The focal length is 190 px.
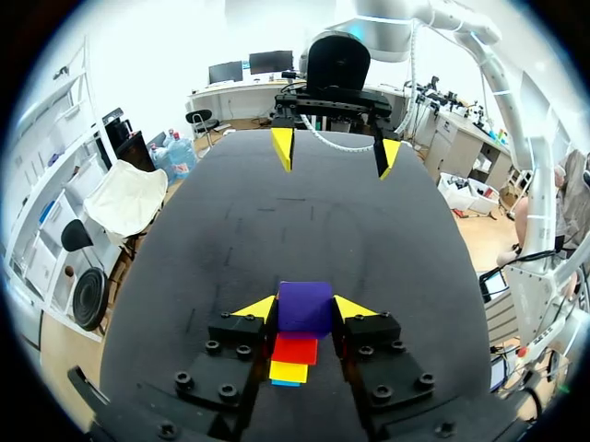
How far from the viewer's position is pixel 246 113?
280.7 centimetres

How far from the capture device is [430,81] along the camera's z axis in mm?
1527

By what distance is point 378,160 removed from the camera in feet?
0.587

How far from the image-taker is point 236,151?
530 mm

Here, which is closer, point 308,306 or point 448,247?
point 308,306

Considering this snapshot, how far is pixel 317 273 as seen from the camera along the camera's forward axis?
285mm

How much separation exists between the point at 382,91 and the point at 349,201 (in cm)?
235.0

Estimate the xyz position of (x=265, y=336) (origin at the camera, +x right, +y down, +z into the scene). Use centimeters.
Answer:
(-1.7, 5.0, 7.6)

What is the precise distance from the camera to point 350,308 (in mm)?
91

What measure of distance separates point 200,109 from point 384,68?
2.858 meters

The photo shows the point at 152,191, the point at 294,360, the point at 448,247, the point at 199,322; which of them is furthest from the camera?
the point at 152,191

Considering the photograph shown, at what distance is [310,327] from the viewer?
0.315 feet

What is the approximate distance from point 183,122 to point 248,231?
2.751 metres

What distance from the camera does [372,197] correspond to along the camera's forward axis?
1.308 ft

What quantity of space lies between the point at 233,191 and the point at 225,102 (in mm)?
3263

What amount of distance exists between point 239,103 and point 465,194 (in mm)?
3424

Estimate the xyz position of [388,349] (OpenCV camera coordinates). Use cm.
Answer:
(3.4, 5.0, 6.1)

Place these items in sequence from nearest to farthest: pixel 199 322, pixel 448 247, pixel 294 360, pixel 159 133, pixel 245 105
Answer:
pixel 294 360 < pixel 199 322 < pixel 448 247 < pixel 159 133 < pixel 245 105

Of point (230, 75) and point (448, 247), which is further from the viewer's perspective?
point (230, 75)

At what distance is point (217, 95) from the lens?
2514 millimetres

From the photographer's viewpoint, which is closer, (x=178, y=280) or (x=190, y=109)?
(x=178, y=280)

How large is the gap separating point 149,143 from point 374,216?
2.276m

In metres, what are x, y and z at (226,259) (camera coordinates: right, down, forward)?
(-0.127, 0.055, 0.296)
